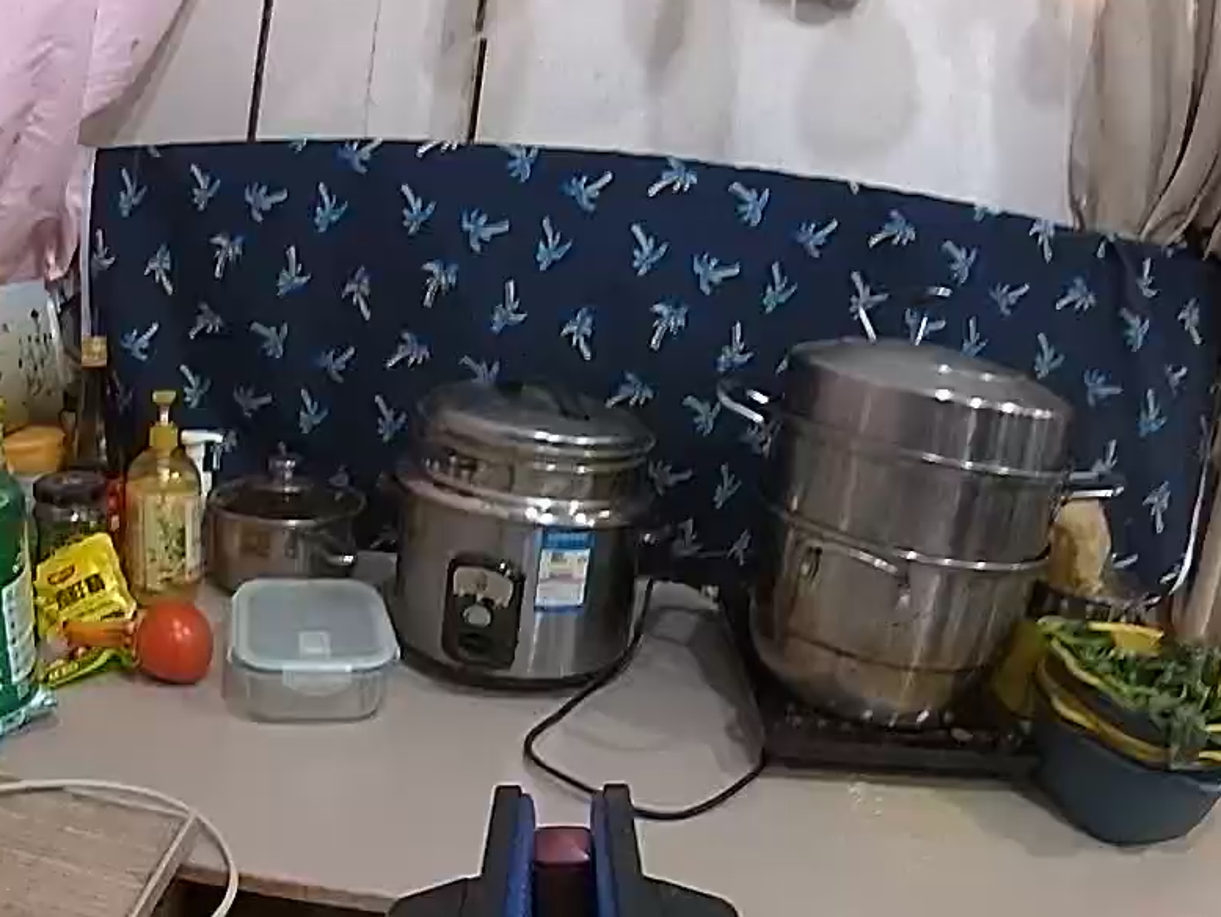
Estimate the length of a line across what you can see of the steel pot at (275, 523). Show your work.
Real size ≈ 18.2 cm
Edge pixels: (205, 529), (364, 505)
Apparent size = sqrt((364 - 205)^2 + (529 - 505)^2) = 161 px
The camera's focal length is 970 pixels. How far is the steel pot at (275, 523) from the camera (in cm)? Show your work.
Depth = focal length * real size / apparent size = 970 * 18.2 / 161 = 109.7 cm
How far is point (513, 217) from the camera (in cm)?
104.2
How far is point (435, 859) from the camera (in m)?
0.67
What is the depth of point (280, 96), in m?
1.09
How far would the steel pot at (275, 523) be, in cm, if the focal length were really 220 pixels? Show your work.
Depth = focal length * real size / apparent size = 220 * 18.2 / 161 = 24.9 cm
